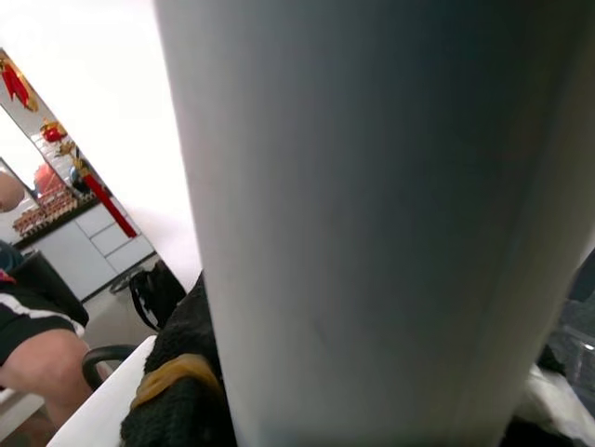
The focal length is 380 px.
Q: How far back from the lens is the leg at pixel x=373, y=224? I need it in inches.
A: 2.1 inches
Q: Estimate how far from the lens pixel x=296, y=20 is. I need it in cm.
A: 4.8 centimetres
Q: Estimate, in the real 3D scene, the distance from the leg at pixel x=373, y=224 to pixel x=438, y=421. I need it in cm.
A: 3.8 centimetres
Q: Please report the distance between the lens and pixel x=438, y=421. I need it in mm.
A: 65 millimetres
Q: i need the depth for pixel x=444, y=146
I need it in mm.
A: 44 millimetres
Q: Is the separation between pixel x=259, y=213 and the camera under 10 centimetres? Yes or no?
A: yes
